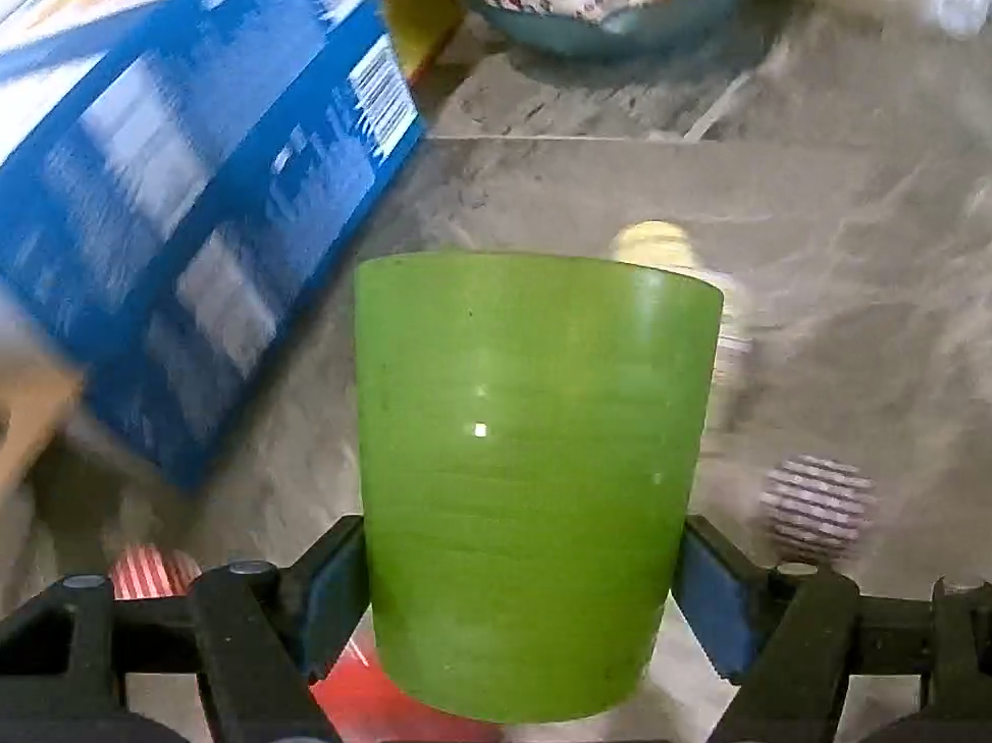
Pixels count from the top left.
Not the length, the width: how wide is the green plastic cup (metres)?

0.058 m

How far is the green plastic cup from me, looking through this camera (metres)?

0.118 m

